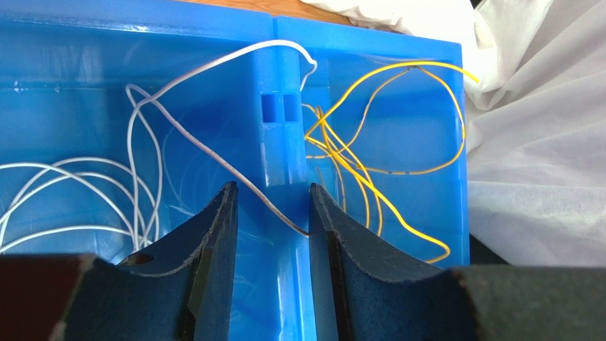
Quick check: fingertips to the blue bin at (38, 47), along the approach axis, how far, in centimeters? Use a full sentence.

Along where the gripper points, the separation between its tips and the blue bin at (38, 47) is 2.0 cm.

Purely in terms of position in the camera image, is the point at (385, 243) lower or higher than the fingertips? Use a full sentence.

The point at (385, 243) is lower in the camera image.

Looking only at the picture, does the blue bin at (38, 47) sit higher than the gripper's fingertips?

Yes.

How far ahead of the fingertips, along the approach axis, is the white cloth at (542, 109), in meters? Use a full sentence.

Only counting the approach direction, the white cloth at (542, 109) is forward of the fingertip plane by 0.118 m.

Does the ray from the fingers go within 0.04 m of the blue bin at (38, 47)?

no

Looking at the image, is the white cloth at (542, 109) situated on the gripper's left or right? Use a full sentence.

Compared with the jaws, the white cloth at (542, 109) is off to the right.

